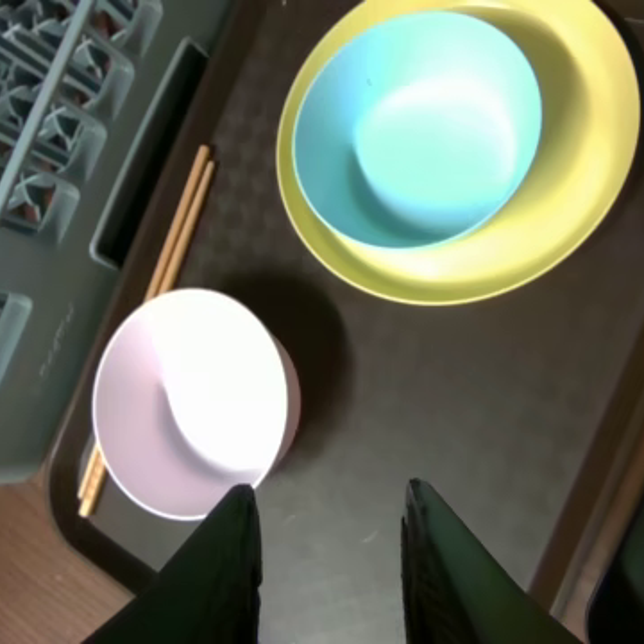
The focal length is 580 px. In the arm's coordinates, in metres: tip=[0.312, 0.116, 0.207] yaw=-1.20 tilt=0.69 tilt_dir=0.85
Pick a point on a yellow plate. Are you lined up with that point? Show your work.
Yellow plate: at (460, 271)
Spot straight below the gripper: (471, 457)
Offset right in the image ~ 0.000 m
Offset up in the image ~ 0.093 m
Image right, in the arm's axes = (cos(yaw), sin(yaw)) = (cos(-1.20), sin(-1.20)) = (0.362, -0.932)
Image up, in the arm's axes = (-sin(yaw), cos(yaw)) = (0.932, 0.362)
Move = offset right * image right + offset up * image up = 0.000 * (0.362, -0.932) + 0.093 * (0.932, 0.362) = (0.087, 0.034) m
New position = tip + move = (0.312, 0.116) + (0.087, 0.034) = (0.399, 0.150) m
Distance to move = sqrt(0.087**2 + 0.034**2) = 0.093 m
Lined up (within 0.02 m)? 0.093 >= 0.02, so no
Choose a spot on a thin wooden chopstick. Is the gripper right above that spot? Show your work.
Thin wooden chopstick: at (170, 260)
Spot straight below the gripper: (471, 457)
Offset right in the image ~ -0.180 m
Offset up in the image ~ 0.117 m
Image right, in the arm's axes = (cos(yaw), sin(yaw)) = (cos(-1.20), sin(-1.20)) = (0.362, -0.932)
Image up, in the arm's axes = (-sin(yaw), cos(yaw)) = (0.932, 0.362)
Move = offset right * image right + offset up * image up = -0.180 * (0.362, -0.932) + 0.117 * (0.932, 0.362) = (0.044, 0.210) m
New position = tip + move = (0.312, 0.116) + (0.044, 0.210) = (0.356, 0.326) m
Distance to move = sqrt(0.044**2 + 0.210**2) = 0.215 m
Lined up (within 0.02 m)? 0.215 >= 0.02, so no
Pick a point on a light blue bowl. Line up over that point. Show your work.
Light blue bowl: at (421, 113)
Spot straight below the gripper: (471, 457)
Offset right in the image ~ -0.019 m
Offset up in the image ~ 0.184 m
Image right, in the arm's axes = (cos(yaw), sin(yaw)) = (cos(-1.20), sin(-1.20)) = (0.362, -0.932)
Image up, in the arm's axes = (-sin(yaw), cos(yaw)) = (0.932, 0.362)
Move = offset right * image right + offset up * image up = -0.019 * (0.362, -0.932) + 0.184 * (0.932, 0.362) = (0.165, 0.084) m
New position = tip + move = (0.312, 0.116) + (0.165, 0.084) = (0.477, 0.200) m
Distance to move = sqrt(0.165**2 + 0.084**2) = 0.185 m
Lined up already (within 0.02 m)? 0.185 >= 0.02, so no
